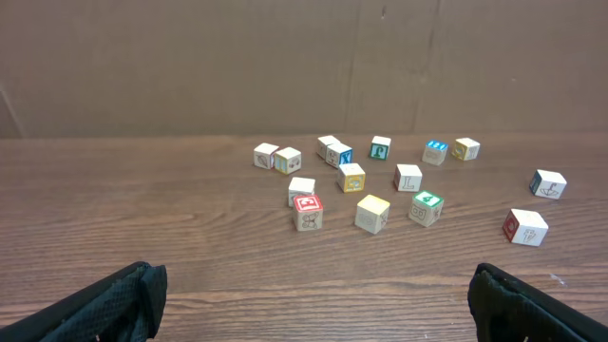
Prompt: distance camera the red-faced cube at pixel column 308, row 214
[A] 358 mm
[B] 771 mm
Response: [A] 358 mm

Prompt: Tell me how far it is between the red-faced cube at pixel column 308, row 214 and the brown cardboard wall at pixel column 304, row 66.
[A] 639 mm
[B] 325 mm
[C] 1257 mm
[D] 2472 mm
Response: [B] 325 mm

Prompt: Under 260 mm from the camera, point column 320, row 127?
[A] No
[B] Yes
Response: [A] No

Prompt: What is the distance between the camera and the pale yellow cube at pixel column 372, row 214?
[A] 229 mm
[B] 359 mm
Response: [B] 359 mm

Prompt: Depth reading at the brown cardboard wall at pixel column 304, row 66?
[A] 2917 mm
[B] 986 mm
[C] 573 mm
[D] 1696 mm
Response: [C] 573 mm

Prompt: i need the depth for point column 524, row 246
[A] 159 mm
[B] 240 mm
[C] 541 mm
[D] 360 mm
Response: [D] 360 mm

Prompt: What's the 3D distance the pale yellow cube at pixel column 372, row 214 to the white cube at pixel column 301, row 190?
[A] 167 mm
[B] 94 mm
[C] 297 mm
Response: [B] 94 mm

